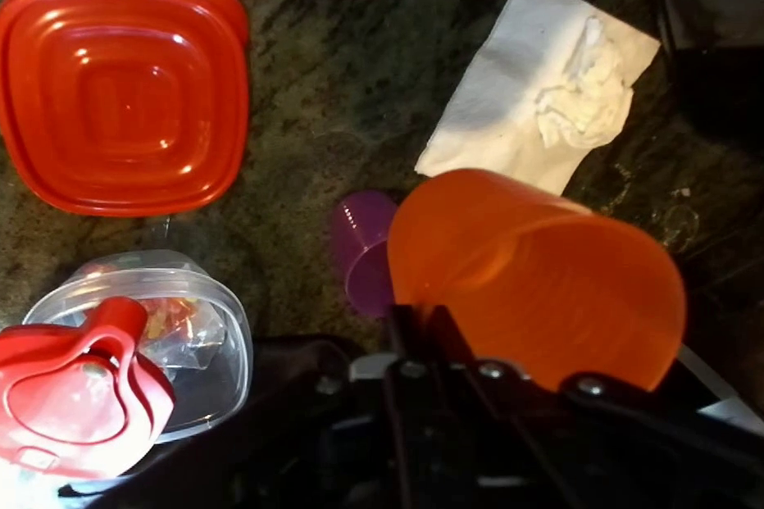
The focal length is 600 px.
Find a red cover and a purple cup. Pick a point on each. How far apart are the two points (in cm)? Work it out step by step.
Red cover: pixel (66, 399), depth ≈ 40.6 cm
Purple cup: pixel (359, 235), depth ≈ 43.9 cm
Gap in the image plane ≈ 23.1 cm
Depth gap = 43.9 − 40.6 = 3.3 cm
Distance = √(gap in the image plane² + depth gap²) = √(23.1² + 3.3²) = 23.3 cm
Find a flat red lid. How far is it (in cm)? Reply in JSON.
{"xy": [125, 105], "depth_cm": 39.8}
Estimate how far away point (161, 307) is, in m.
0.464
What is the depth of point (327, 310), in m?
0.566
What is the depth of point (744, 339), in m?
0.625
